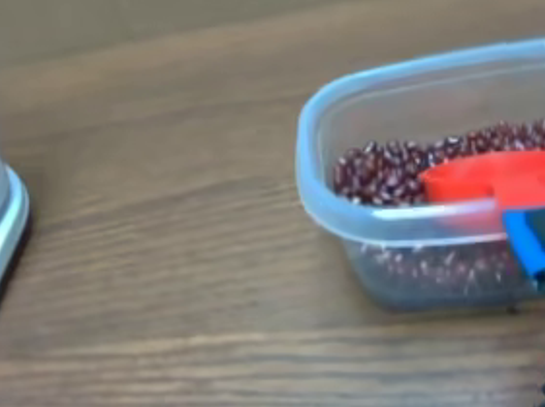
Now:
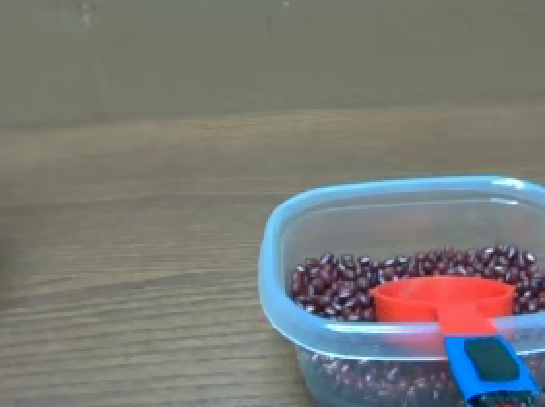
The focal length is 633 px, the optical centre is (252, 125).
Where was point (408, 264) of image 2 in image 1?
[459, 144]
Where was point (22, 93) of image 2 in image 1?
[45, 22]
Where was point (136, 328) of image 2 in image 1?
[181, 240]
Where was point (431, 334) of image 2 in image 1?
[488, 212]
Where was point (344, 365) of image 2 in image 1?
[397, 254]
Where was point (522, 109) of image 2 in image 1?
out of view
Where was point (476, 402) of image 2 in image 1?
[542, 277]
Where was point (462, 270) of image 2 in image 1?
[519, 144]
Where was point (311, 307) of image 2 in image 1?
[357, 198]
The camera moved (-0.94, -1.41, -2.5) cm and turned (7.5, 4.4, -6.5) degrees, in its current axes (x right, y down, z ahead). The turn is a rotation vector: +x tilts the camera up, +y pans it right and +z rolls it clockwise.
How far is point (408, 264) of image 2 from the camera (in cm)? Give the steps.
Same point in image 1: (459, 144)
Lens distortion: small
With the camera's turn undone = (459, 144) rotated by (-7.5, -4.4, 6.5) degrees = (401, 247)
Disparity in y = 247 − 264 = -17 px
Pixels from centre = 247 − 125 = 122 px
Depth = (focal length × move down − pixels from centre × move ahead) ÷ disparity = (633 × (-1.41) − 122 × (-2.5)) ÷ (-17) = (-892.53 − (-305)) ÷ (-17) = -587.53 ÷ (-17) = 34.6 cm
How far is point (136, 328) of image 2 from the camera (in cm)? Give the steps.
Same point in image 1: (181, 240)
Lens distortion: small
With the camera's turn undone = (181, 240) rotated by (-7.5, -4.4, 6.5) degrees = (110, 318)
Disparity in x = 110 − 136 = -26 px
Pixels from centre = 110 − 252 = -142 px
Depth = (focal length × move right − pixels from centre × move ahead) ÷ disparity = (633 × (-0.94) − (-142) × (-2.5)) ÷ (-26) = (-595.02 − 355) ÷ (-26) = -950.02 ÷ (-26) = 36.5 cm
